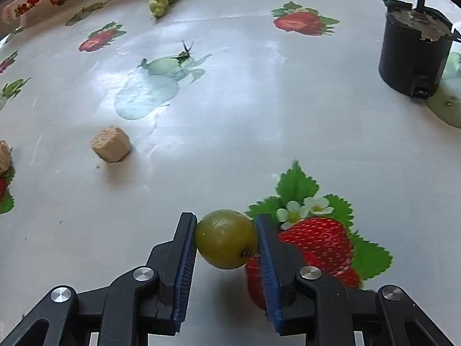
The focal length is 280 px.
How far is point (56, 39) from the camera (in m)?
0.396
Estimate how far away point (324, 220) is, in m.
0.138
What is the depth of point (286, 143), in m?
0.176
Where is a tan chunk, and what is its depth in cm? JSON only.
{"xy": [112, 145], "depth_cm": 17.9}
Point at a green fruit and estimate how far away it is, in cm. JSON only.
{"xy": [228, 241], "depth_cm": 10.7}
